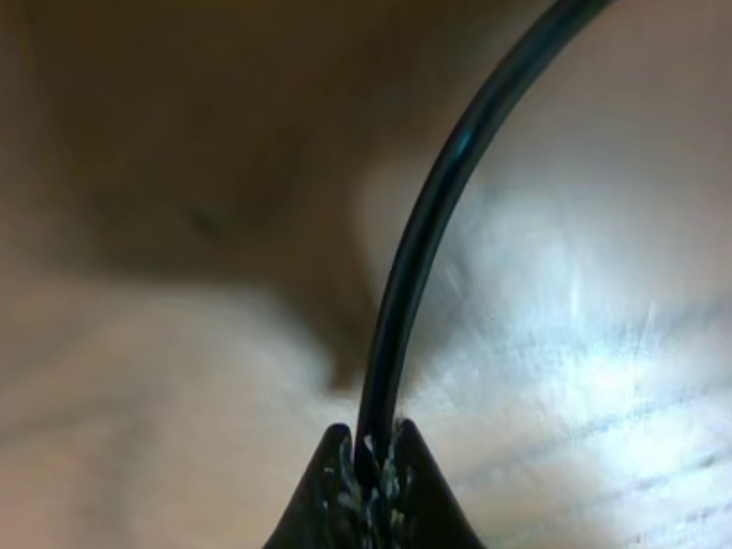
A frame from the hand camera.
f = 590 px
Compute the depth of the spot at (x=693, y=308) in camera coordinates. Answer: 9.4 cm
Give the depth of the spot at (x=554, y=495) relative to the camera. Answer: 11.7 cm
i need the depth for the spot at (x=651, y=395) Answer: 10.4 cm
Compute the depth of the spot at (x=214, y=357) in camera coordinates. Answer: 10.0 cm
